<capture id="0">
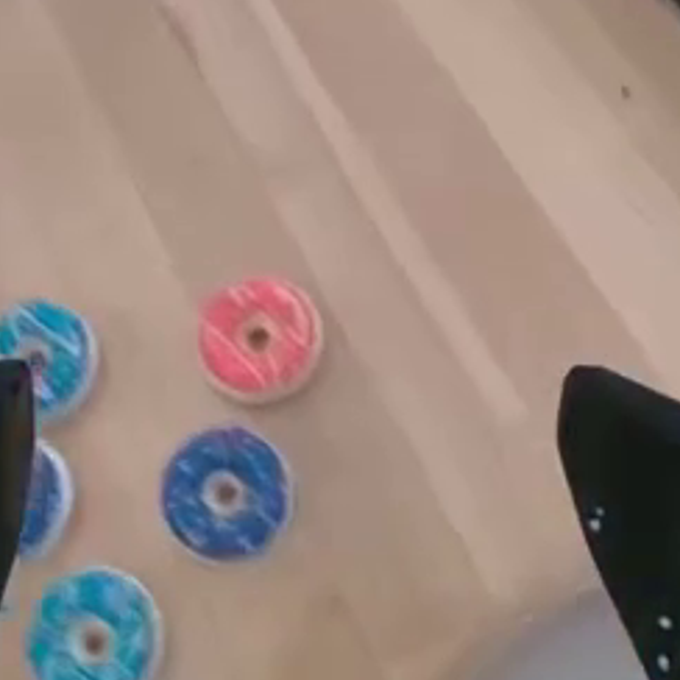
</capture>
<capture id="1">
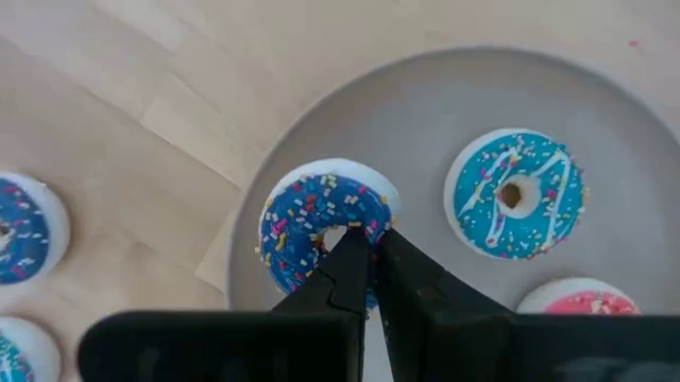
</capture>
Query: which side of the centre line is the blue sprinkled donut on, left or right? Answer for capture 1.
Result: Right
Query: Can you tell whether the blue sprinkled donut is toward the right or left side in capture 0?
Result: Left
